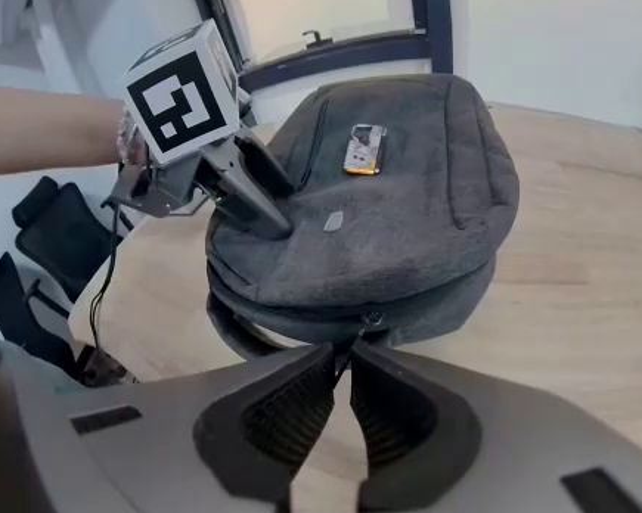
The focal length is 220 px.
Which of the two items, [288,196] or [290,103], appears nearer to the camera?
[288,196]

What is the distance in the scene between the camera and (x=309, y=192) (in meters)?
0.25

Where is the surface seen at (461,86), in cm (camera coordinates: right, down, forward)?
(20.4, -25.1, 23.4)

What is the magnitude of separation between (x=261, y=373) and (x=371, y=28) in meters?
1.01

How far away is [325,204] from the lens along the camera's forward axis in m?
0.22

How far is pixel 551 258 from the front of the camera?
0.14 meters

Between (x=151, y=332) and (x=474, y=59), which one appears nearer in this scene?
(x=151, y=332)

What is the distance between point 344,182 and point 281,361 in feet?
0.66

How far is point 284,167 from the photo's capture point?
28.6cm

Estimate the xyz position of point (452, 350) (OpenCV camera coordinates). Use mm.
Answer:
(89, 67, 135)

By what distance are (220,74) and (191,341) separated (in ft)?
0.74

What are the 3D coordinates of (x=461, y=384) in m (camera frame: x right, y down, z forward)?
(0.045, 0.043, 0.060)

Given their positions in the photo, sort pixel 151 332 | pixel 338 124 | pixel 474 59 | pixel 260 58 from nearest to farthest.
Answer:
pixel 151 332 → pixel 338 124 → pixel 474 59 → pixel 260 58

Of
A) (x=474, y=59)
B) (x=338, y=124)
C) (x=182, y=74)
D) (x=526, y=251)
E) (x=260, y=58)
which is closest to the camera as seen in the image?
(x=182, y=74)

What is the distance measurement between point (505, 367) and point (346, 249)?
0.471 feet

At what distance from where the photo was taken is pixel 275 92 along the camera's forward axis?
0.85 metres

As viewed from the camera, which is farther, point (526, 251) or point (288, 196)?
point (288, 196)

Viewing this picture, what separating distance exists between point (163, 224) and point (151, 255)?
8.6cm

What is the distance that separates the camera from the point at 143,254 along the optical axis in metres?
0.34

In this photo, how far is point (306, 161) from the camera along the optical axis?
11.04 inches

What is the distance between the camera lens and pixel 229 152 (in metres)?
0.17

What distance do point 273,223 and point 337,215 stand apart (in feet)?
0.19

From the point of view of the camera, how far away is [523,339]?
11.8cm
